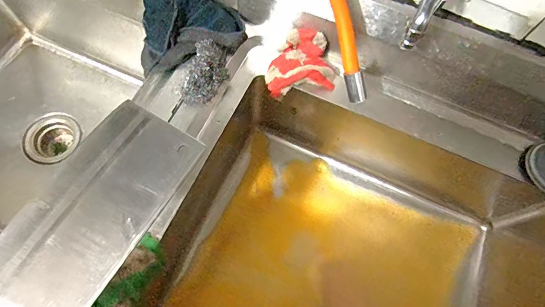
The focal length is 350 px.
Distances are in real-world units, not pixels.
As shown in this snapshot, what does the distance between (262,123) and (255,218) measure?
187 mm

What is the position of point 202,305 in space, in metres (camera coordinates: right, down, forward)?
(-0.125, 0.271, 0.630)

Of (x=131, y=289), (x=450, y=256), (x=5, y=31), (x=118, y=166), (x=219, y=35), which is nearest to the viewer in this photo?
(x=118, y=166)

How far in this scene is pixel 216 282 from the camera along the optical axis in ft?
2.13

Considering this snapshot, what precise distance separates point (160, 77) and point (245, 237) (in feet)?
1.10

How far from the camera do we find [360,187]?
73.1cm

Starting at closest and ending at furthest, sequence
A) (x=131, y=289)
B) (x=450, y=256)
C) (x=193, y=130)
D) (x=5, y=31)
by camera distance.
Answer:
(x=131, y=289) → (x=193, y=130) → (x=450, y=256) → (x=5, y=31)

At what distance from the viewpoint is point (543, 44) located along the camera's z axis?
18.94 inches

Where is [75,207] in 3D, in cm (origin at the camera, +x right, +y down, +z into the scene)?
(-16.5, 4.5, 29.7)

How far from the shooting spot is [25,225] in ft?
0.93

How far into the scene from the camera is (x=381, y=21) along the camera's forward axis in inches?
20.26

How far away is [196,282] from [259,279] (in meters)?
0.12

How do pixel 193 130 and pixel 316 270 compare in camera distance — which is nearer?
pixel 193 130

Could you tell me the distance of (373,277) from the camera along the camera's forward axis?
0.66 m

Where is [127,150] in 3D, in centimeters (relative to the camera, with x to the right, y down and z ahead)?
(-13.2, -0.3, 32.2)

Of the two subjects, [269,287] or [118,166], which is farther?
[269,287]

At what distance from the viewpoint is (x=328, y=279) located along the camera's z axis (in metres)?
0.67

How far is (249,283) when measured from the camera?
2.182 ft

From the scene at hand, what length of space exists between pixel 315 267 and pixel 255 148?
26.0cm

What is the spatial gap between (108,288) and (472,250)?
625mm

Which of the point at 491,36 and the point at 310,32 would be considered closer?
the point at 491,36

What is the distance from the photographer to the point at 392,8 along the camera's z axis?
50.6cm

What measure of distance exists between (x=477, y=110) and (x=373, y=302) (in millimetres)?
374
